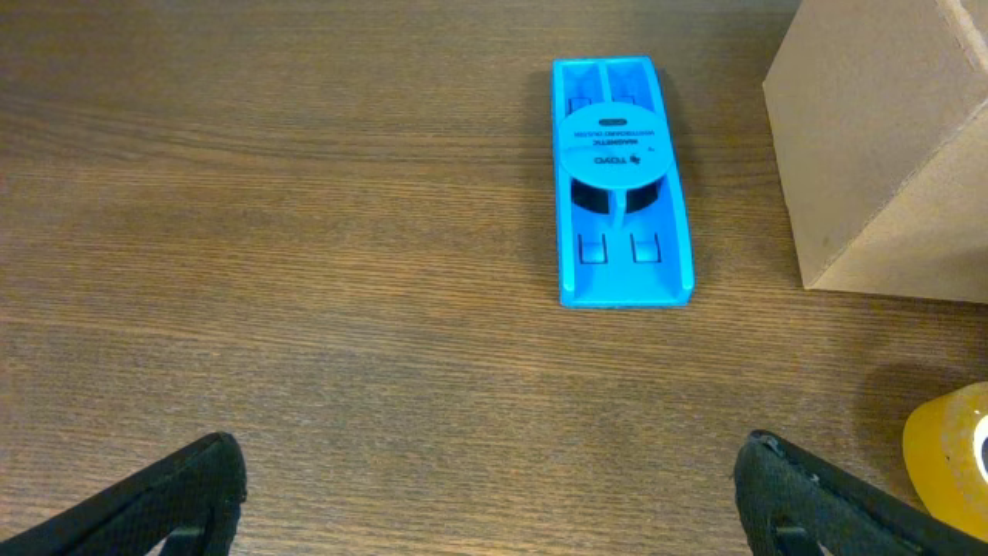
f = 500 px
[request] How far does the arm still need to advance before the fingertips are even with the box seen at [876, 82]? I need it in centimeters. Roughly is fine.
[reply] 11
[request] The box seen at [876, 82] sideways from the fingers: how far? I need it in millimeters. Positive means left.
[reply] -132
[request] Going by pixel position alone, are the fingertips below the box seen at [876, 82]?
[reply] yes
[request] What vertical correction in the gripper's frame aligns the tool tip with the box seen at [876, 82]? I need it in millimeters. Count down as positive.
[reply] -58
